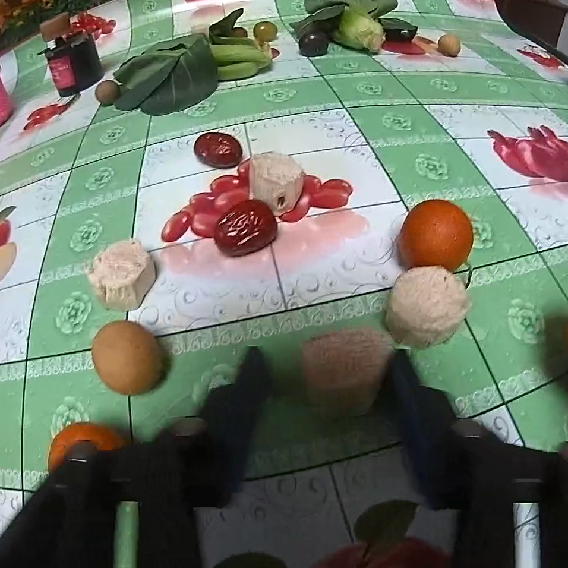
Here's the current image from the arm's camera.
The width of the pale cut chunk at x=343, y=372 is 2.7 cm.
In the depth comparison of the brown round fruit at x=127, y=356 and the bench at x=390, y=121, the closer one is the brown round fruit.
